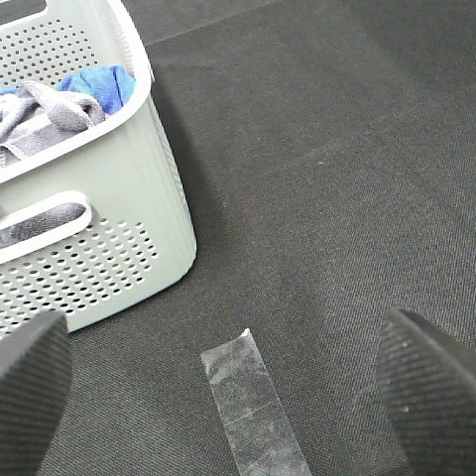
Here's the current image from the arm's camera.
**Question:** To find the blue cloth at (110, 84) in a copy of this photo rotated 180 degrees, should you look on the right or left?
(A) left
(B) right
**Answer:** (B)

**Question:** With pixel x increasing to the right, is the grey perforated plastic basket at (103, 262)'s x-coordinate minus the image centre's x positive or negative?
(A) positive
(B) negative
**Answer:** (B)

